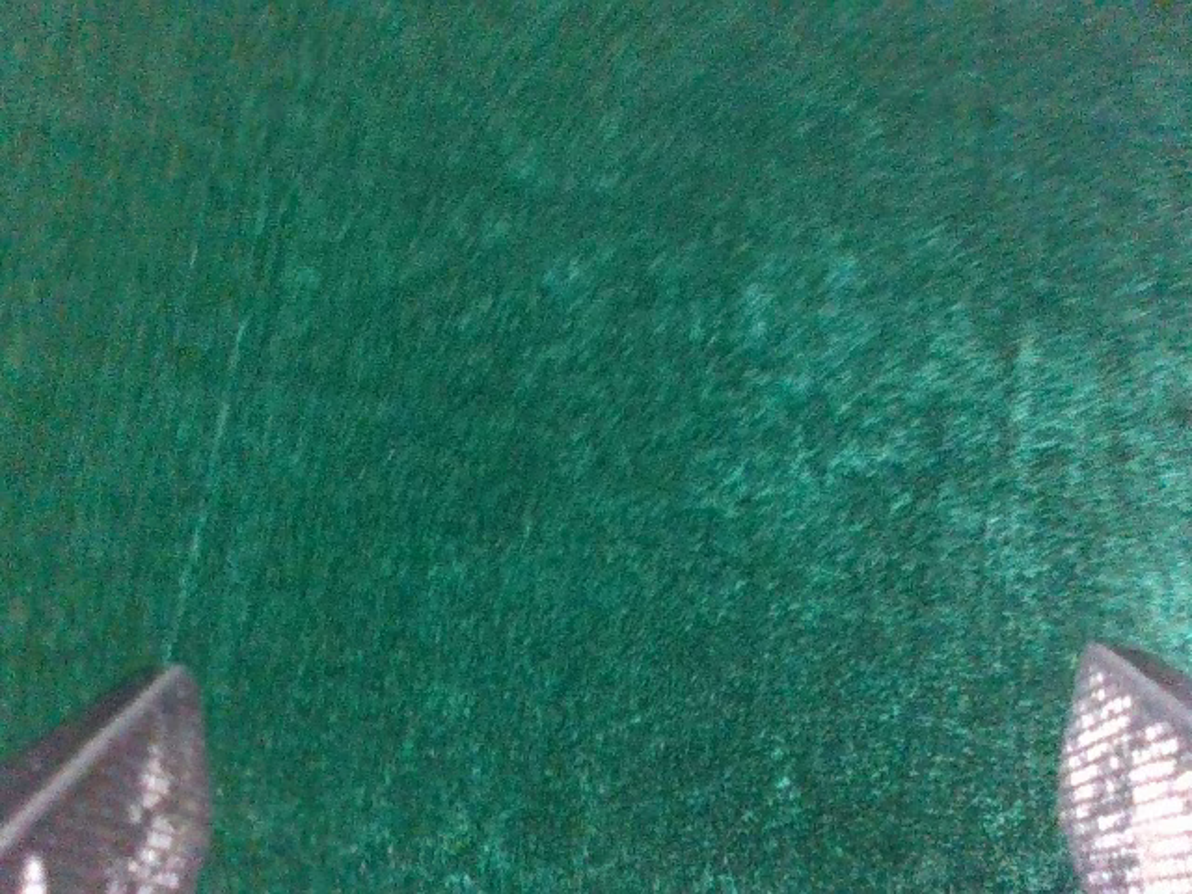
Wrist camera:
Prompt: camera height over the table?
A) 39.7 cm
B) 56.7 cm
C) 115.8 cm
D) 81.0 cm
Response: A

